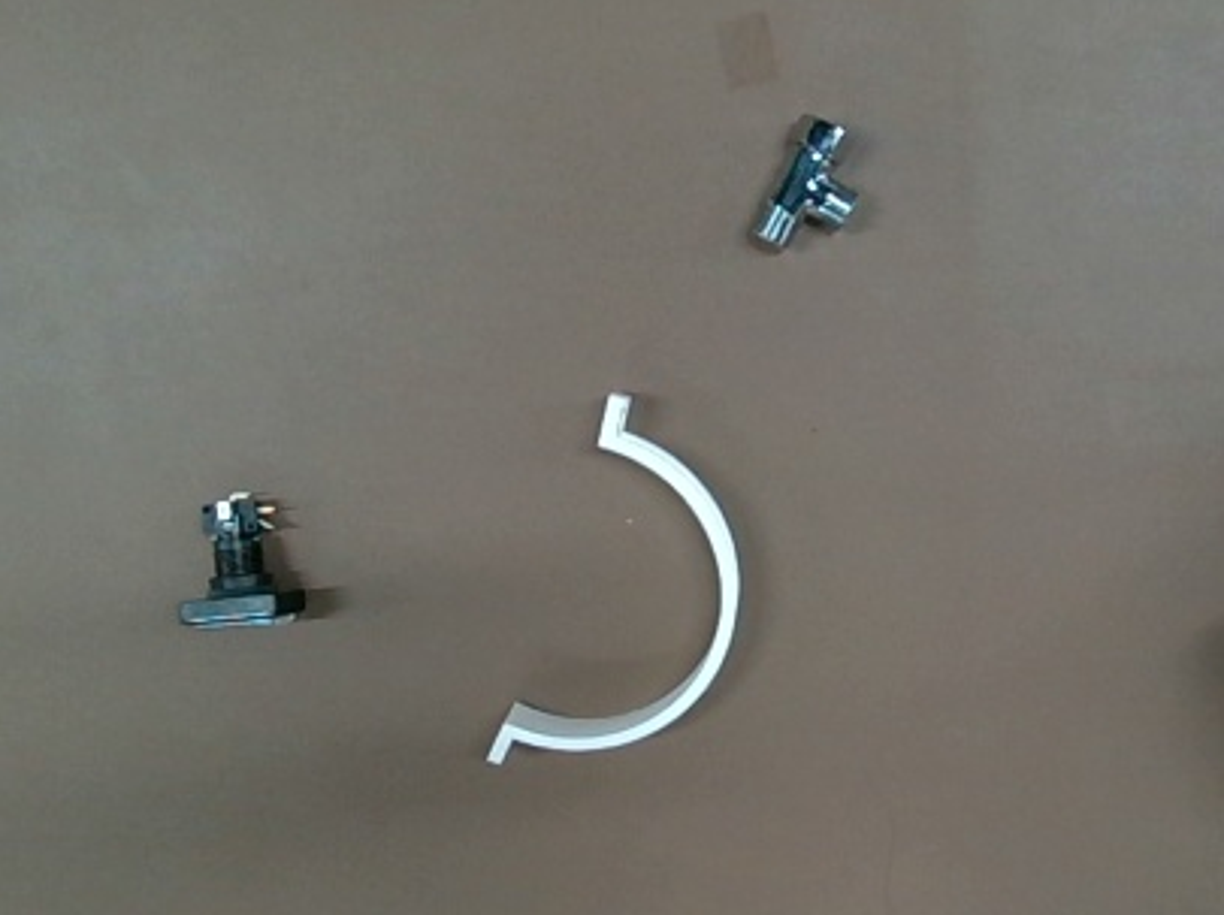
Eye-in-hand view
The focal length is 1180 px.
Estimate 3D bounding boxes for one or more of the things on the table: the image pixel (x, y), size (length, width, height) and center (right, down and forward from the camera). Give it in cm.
- black metal connector: [243, 590]; [6.2, 5.6, 2.2]; [-18.1, 5.1, 59.7] cm

